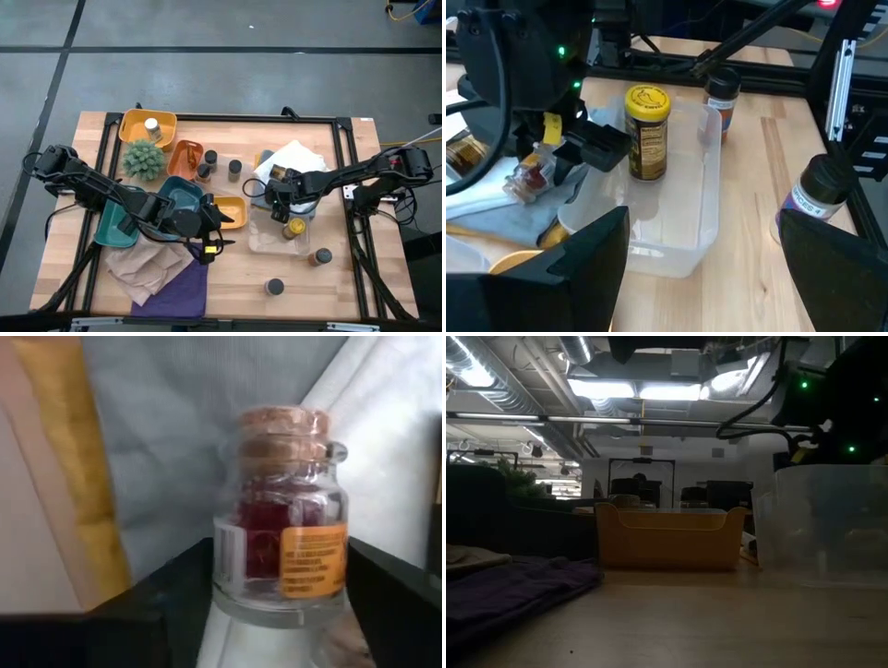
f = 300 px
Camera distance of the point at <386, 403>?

About 0.105 m from the camera.

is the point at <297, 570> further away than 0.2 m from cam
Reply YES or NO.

NO

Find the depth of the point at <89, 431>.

The point at <89, 431> sits about 0.096 m away.

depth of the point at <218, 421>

Depth: 0.102 m.

